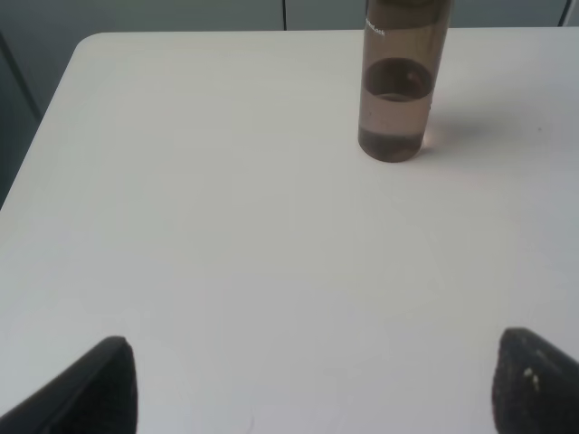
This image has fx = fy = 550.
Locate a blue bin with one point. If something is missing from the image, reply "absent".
absent
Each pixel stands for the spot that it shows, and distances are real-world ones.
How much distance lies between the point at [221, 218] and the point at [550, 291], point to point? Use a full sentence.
Measured in 3D, the distance from the point at [221, 218] to the point at [550, 291] is 257 millimetres.
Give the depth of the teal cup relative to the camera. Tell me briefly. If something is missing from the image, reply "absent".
absent
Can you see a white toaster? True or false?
False.
